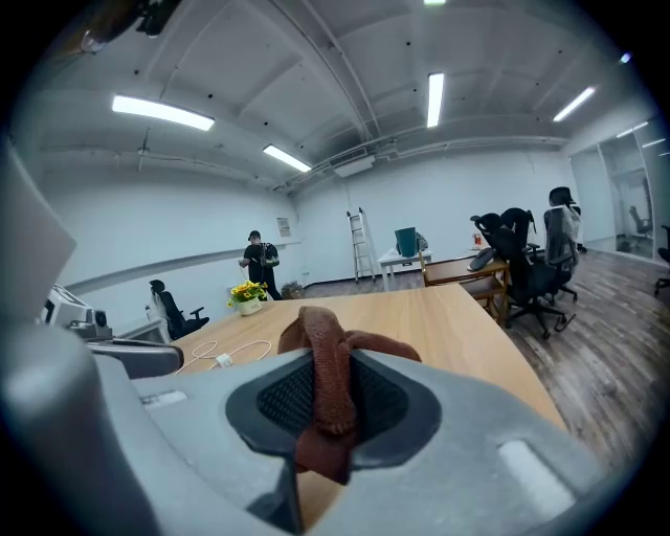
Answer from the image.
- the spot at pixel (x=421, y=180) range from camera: 126.6 inches
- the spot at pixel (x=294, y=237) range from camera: 179.2 inches
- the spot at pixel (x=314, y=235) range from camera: 183.1 inches
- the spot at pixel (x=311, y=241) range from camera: 186.1 inches
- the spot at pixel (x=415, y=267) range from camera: 143.1 inches
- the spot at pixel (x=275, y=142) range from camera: 93.9 inches
